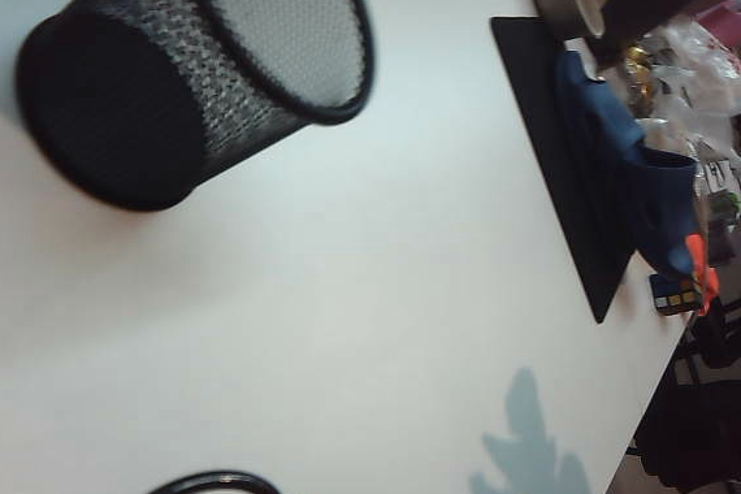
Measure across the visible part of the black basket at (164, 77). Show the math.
Real size: about 12.5 cm
Edge pixels: (18, 91), (368, 91)
Size in pixels = 368 - 18 = 350 px
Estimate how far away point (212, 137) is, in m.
0.27
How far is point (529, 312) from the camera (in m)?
0.54
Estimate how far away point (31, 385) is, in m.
0.20
